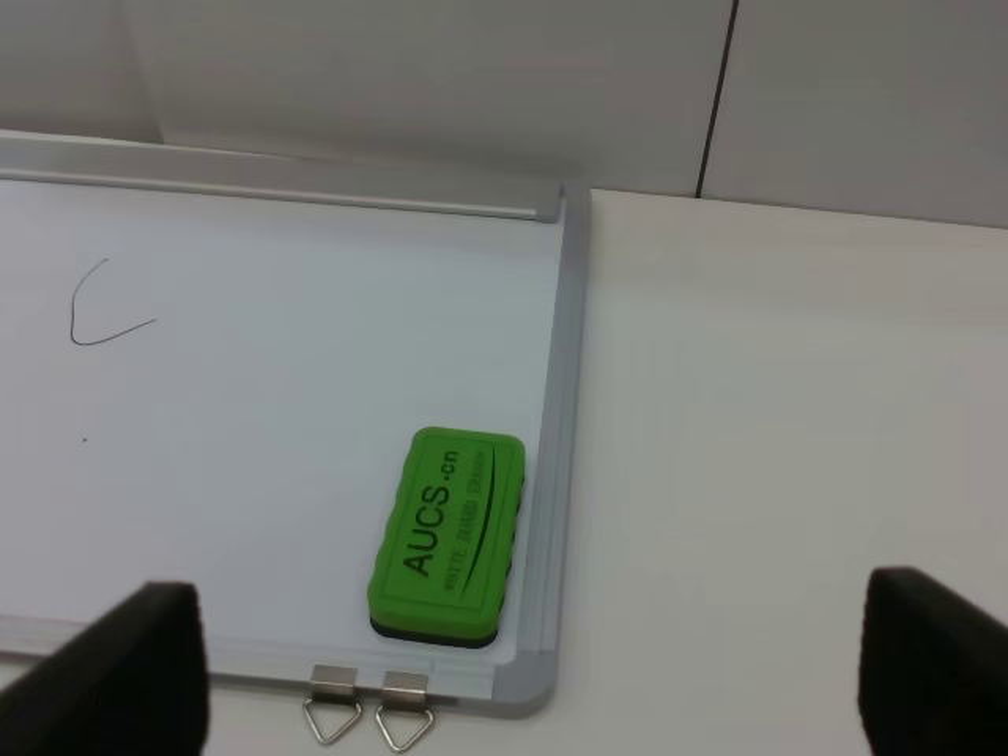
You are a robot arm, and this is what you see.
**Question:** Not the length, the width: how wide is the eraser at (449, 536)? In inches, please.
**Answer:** 2.3 in

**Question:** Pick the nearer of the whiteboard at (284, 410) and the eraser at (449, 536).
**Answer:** the eraser

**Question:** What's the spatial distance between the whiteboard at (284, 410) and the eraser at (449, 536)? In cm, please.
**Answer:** 13.9 cm

